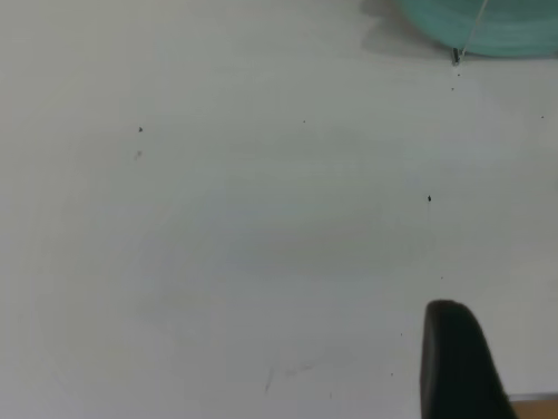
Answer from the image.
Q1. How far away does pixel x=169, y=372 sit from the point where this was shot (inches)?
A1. 17.2 in

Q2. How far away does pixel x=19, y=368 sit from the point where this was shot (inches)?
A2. 17.5 in

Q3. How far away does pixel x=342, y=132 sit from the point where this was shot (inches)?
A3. 19.6 in

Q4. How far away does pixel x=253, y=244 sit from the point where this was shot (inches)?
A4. 18.4 in

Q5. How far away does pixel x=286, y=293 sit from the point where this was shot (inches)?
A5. 17.8 in

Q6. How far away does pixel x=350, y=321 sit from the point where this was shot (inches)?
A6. 17.3 in

